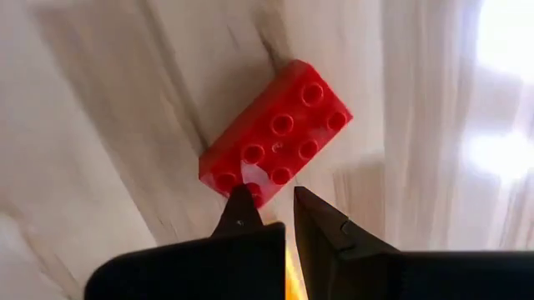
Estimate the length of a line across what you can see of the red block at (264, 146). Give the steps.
True size ≈ 5.8 cm
Edges: (218, 192), (326, 85)
Size in pixels = √((326 − 218)² + (192 − 85)²) = 152 px
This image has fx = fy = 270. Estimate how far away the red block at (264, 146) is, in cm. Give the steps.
Distance = focal length × true size ÷ size in pixels = 270 × 5.8 ÷ 152 = 10.3 cm
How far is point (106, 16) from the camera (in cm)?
9.8
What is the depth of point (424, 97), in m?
0.140
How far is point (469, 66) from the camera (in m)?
0.139
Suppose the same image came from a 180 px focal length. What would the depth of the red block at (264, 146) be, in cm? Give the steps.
Distance = focal length × true size ÷ size in pixels = 180 × 5.8 ÷ 152 = 6.9 cm
